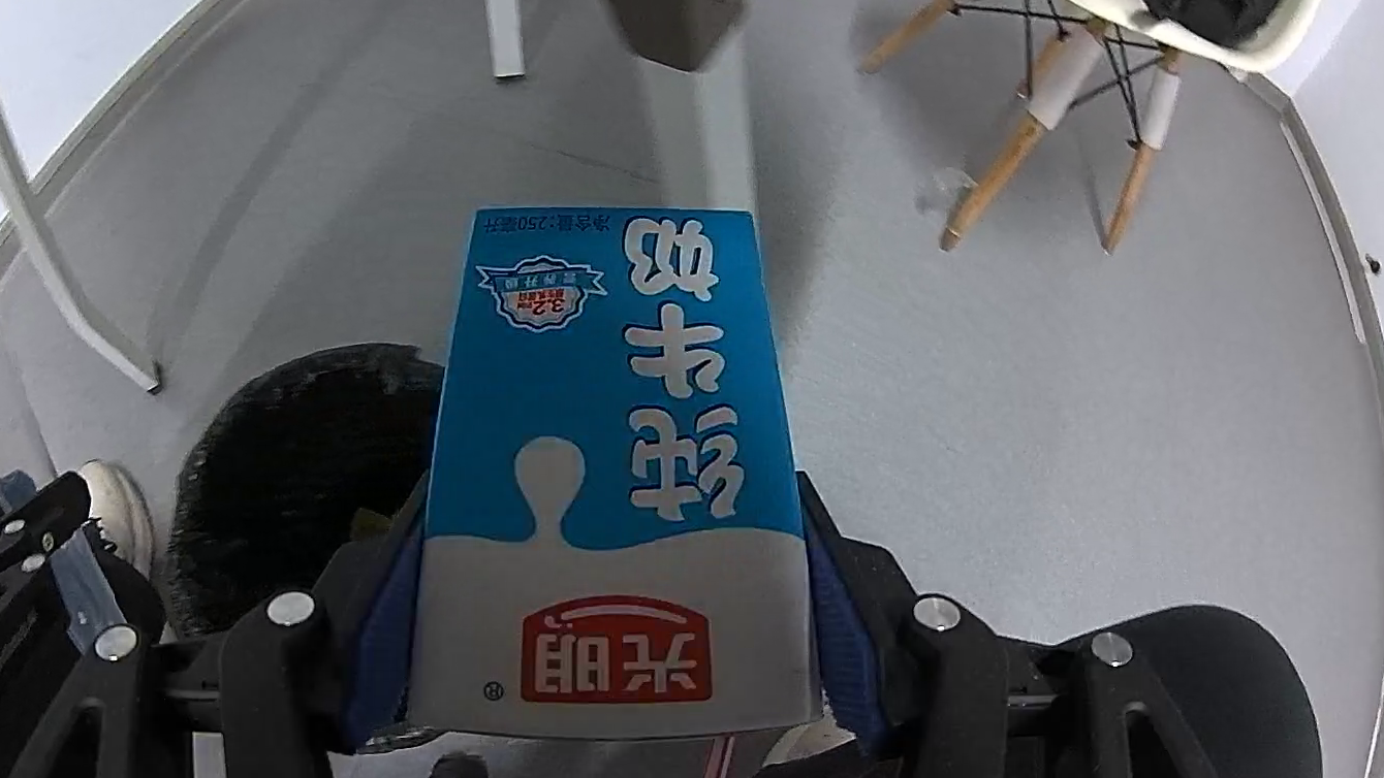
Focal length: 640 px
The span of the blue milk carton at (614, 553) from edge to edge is 2.4 in.
